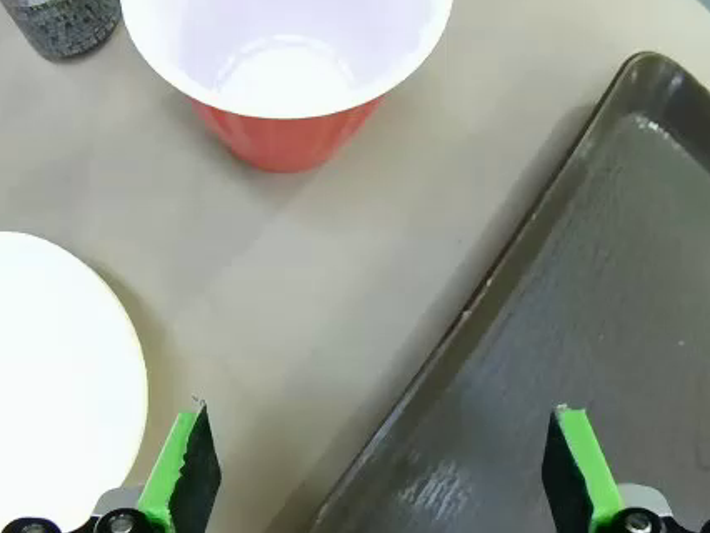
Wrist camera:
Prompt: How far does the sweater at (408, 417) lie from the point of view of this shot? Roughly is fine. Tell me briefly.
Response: I can't spot any sweater.

Prompt: Given 40 cm, is the bowl at (7, 380) nearer the camera than that? Return a boolean.
Response: true

